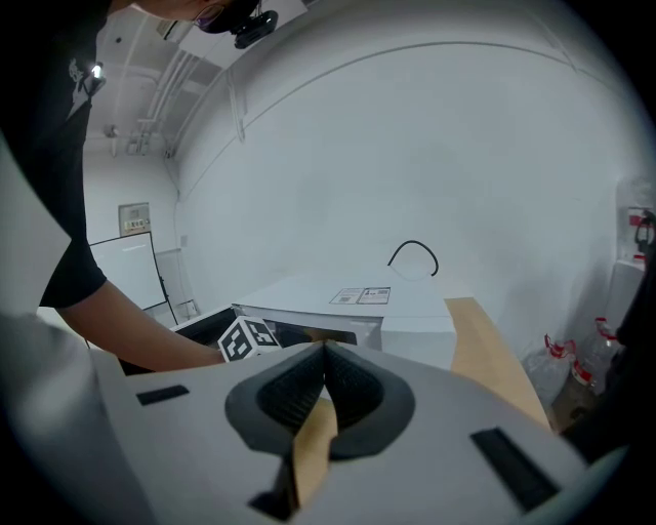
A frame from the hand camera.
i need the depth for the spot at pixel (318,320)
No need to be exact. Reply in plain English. Relative to the camera, the spot at pixel (318,320) sits at a depth of 234 millimeters.
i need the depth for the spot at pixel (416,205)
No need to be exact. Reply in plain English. Relative to the camera, the spot at pixel (416,205) sits at a depth of 581 millimeters.
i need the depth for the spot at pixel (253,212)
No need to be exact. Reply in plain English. Relative to the camera, the spot at pixel (253,212) sits at a depth of 964 millimeters.
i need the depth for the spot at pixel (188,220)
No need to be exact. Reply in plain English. Relative to the camera, the spot at pixel (188,220) sits at a depth of 1484 millimeters.
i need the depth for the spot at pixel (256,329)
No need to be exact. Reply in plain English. Relative to the camera, the spot at pixel (256,329) sits at a depth of 216 millimeters.
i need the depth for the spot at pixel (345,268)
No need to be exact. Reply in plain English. Relative to the camera, the spot at pixel (345,268) sits at a depth of 783 millimeters.
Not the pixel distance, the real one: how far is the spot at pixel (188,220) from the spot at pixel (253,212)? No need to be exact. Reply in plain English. The actual distance between the spot at pixel (188,220) and the spot at pixel (253,212) is close to 1333 millimeters.
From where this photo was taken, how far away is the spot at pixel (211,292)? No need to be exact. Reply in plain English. The spot at pixel (211,292) lies at roughly 1539 millimeters from the camera.
